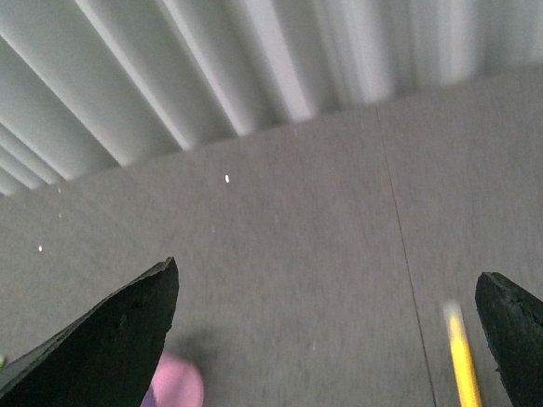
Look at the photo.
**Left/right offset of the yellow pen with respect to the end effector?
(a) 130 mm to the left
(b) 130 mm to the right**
b

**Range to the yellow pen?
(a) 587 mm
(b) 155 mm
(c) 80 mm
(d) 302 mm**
d

